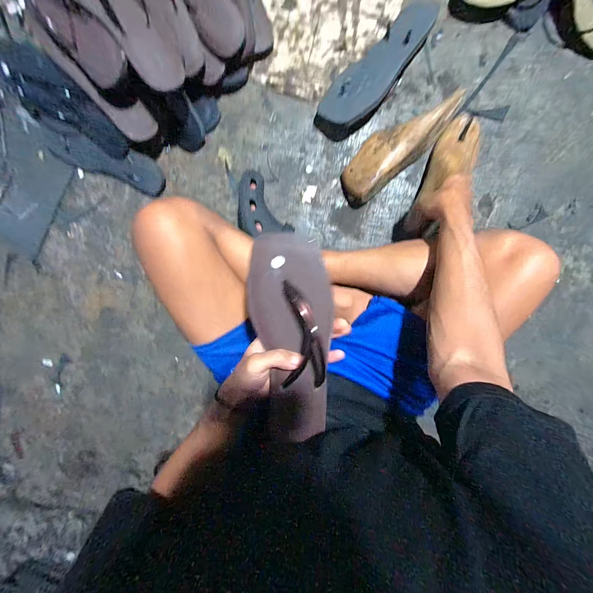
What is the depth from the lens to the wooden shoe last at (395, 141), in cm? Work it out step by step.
Edge pixels: (342, 192), (463, 89)
Actual size across the line of sight ≈ 30.4 cm
Size in pixels = sqrt((463 - 342)^2 + (192 - 89)^2) = 159 px
Focal length ≈ 270 px
Distance = focal length * actual size / size in pixels = 270 * 30.4 / 159 = 51.6 cm
